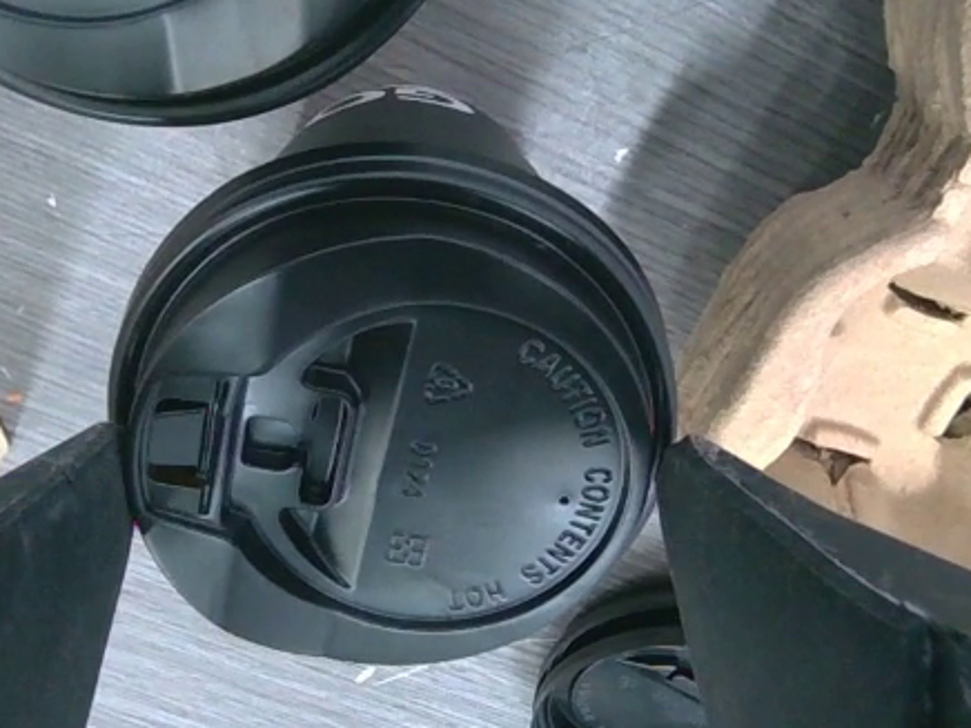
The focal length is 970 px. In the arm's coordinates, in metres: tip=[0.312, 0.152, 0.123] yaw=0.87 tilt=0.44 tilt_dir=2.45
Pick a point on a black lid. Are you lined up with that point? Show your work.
Black lid: pixel (395, 386)
Spot straight below the gripper: (394, 447)
Gap right in the image ≈ 0.001 m
Gap up in the image ≈ 0.016 m
Image right, in the arm's axes = (cos(yaw), sin(yaw)) = (cos(0.87), sin(0.87)) = (0.645, 0.764)
Image up, in the arm's axes = (-sin(yaw), cos(yaw)) = (-0.764, 0.645)
Move = gap right × image right + gap up × image up = 0.001 × (0.645, 0.764) + 0.016 × (-0.764, 0.645) = (-0.012, 0.011) m
Target = tip + move = (0.312, 0.152) + (-0.012, 0.011) = (0.300, 0.163) m
Length of the move = √((-0.012)² + 0.011²) = 0.016 m
Lined up (within 0.02 m)? 0.016 < 0.02, so yes
